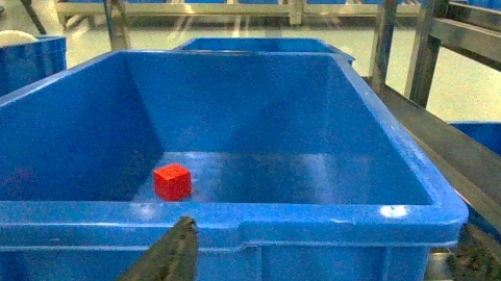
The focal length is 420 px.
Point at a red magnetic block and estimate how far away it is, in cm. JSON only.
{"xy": [172, 180], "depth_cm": 53.3}
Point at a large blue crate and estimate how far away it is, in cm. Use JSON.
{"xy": [289, 263], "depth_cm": 21.8}
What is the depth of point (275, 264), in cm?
21.7
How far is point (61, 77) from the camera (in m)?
0.47
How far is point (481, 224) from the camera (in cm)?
57.6
